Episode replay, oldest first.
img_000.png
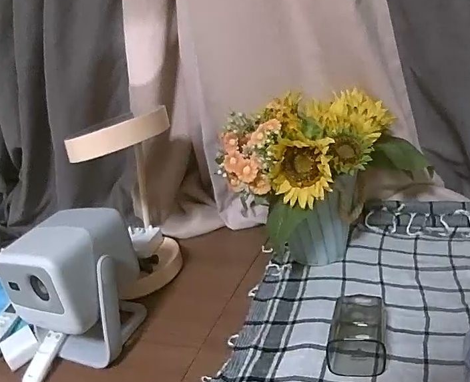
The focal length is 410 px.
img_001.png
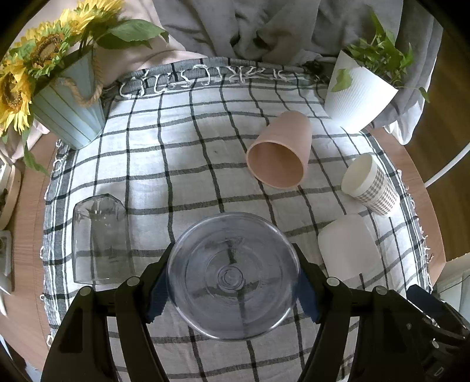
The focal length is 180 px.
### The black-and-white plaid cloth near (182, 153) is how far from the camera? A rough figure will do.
246 mm

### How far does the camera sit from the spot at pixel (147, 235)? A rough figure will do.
194 mm

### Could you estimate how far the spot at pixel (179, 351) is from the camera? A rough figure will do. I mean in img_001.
141 mm

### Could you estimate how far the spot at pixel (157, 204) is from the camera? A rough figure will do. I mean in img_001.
211 mm

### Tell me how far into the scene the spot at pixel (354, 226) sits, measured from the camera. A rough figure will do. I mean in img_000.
733 mm

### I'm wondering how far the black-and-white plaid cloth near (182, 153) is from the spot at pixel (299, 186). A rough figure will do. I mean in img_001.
172 mm

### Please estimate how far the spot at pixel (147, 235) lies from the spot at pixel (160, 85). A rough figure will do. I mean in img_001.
308 mm

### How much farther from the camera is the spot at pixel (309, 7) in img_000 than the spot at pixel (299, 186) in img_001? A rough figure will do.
401 mm

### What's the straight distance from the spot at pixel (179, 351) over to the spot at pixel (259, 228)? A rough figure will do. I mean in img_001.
178 mm

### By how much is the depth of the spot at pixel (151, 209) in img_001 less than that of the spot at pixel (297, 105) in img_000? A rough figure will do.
381 mm

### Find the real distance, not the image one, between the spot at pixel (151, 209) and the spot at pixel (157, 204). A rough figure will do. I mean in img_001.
10 mm

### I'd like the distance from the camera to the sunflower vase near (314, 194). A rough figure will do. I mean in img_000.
518 mm

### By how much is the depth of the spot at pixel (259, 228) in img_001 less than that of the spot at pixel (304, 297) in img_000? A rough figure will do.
489 mm

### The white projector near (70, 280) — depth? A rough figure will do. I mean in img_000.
466 mm

